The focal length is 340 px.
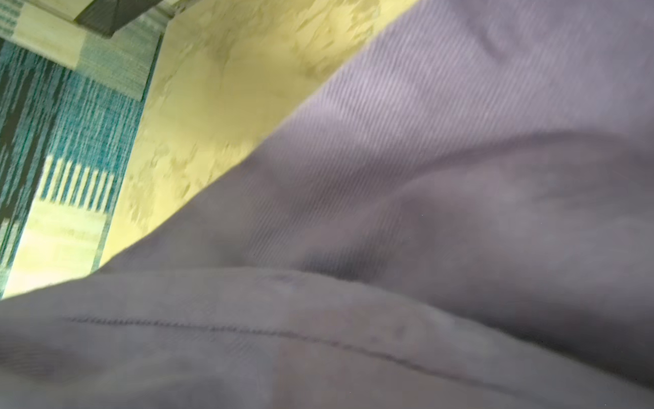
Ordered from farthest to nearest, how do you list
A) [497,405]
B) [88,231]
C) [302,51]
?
1. [88,231]
2. [302,51]
3. [497,405]

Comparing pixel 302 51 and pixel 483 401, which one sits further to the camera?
pixel 302 51

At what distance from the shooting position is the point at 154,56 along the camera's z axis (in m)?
0.653

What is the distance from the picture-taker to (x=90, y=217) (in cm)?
60.8

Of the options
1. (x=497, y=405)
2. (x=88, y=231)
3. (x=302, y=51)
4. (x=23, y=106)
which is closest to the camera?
(x=497, y=405)

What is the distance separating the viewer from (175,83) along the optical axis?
519mm

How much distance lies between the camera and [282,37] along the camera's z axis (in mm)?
350

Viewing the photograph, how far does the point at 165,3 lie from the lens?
1.946ft

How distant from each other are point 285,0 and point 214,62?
0.135 meters

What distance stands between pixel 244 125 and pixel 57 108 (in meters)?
0.419

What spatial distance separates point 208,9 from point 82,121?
0.983 feet

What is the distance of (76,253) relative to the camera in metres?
0.597

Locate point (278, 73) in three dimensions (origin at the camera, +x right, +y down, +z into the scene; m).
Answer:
(-0.049, -0.122, 0.341)

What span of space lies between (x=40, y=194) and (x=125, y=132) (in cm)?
16.9

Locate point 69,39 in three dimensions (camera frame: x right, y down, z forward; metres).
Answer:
(-0.435, -0.258, 0.559)

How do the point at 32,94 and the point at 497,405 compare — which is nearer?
the point at 497,405

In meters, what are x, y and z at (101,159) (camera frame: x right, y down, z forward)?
(-0.414, -0.076, 0.611)

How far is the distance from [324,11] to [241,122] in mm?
133

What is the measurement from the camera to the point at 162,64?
0.581 m

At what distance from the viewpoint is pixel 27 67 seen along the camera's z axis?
52.2 cm

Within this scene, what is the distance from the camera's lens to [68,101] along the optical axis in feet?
1.857

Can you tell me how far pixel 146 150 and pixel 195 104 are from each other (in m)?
0.143
